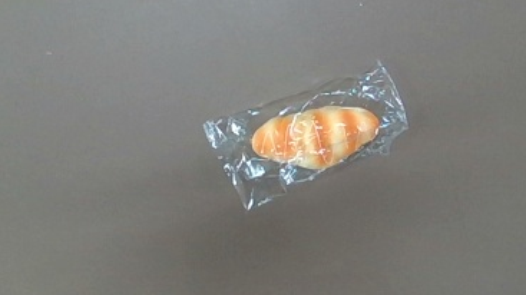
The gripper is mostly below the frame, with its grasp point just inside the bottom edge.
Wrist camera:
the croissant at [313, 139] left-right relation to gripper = right
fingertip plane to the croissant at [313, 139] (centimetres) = 40.3
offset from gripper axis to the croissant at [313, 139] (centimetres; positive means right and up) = (7.4, -4.7)
